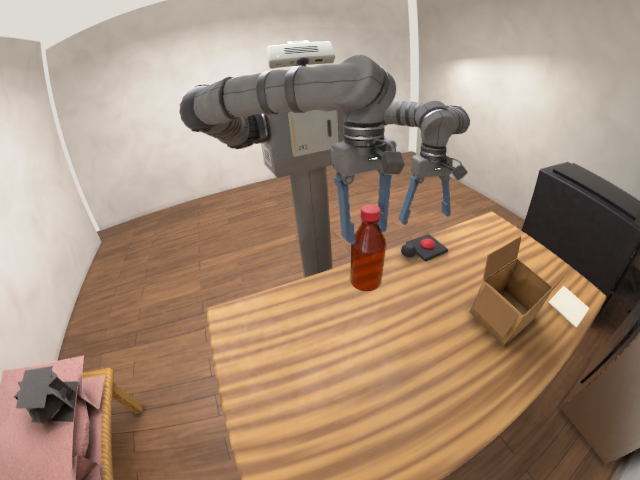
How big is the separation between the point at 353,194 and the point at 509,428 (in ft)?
8.823

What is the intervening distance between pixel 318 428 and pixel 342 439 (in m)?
0.057

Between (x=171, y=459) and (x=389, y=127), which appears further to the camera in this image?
(x=389, y=127)

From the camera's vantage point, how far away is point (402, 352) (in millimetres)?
619

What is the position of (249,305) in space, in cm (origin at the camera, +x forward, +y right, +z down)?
(78.8, -21.4, 19.9)

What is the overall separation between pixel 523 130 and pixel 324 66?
286.3cm

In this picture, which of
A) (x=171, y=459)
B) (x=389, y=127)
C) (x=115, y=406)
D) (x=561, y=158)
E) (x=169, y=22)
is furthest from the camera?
(x=389, y=127)

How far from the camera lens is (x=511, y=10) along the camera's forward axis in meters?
1.516

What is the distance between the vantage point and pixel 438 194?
296.3cm

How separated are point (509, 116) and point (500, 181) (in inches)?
30.18

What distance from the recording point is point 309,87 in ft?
1.123

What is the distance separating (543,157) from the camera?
1967 mm

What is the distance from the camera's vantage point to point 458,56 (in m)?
2.447

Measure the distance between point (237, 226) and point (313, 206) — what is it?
70.88 inches

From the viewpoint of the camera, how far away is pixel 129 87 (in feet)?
7.451

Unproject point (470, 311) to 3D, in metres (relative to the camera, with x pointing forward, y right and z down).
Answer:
(0.684, 0.436, 0.207)

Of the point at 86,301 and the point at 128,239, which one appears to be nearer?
the point at 86,301

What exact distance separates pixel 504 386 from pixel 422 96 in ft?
12.629

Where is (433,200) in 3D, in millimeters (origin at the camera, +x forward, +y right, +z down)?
(2849, 1277, -444)

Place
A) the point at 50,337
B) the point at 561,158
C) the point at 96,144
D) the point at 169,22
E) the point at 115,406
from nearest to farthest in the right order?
the point at 115,406 < the point at 50,337 < the point at 561,158 < the point at 169,22 < the point at 96,144

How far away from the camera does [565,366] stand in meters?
1.074

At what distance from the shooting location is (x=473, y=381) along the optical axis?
1.697 feet
